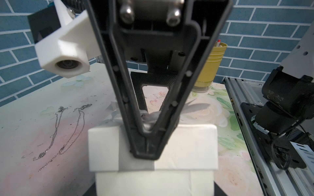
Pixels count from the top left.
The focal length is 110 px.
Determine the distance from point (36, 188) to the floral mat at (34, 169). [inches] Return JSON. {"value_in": 1.6}
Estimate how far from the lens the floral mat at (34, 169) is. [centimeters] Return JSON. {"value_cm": 20.8}
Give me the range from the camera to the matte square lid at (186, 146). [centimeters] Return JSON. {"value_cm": 6.3}
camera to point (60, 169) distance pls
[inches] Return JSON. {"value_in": 8.3}
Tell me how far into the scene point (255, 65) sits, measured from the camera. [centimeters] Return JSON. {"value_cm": 48.7}
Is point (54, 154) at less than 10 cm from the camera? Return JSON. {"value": false}
